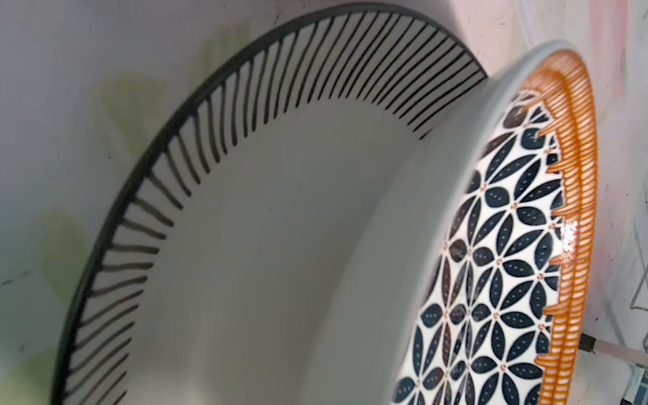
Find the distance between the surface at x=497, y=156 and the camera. 17.1cm
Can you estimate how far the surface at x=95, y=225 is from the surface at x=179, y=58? 5.0cm
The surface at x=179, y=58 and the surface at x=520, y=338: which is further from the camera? The surface at x=520, y=338
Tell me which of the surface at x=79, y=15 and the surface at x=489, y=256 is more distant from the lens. The surface at x=489, y=256
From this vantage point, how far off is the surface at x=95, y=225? 11.0cm
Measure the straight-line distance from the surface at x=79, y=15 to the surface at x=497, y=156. 14.8cm
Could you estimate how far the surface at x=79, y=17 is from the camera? 10.1cm
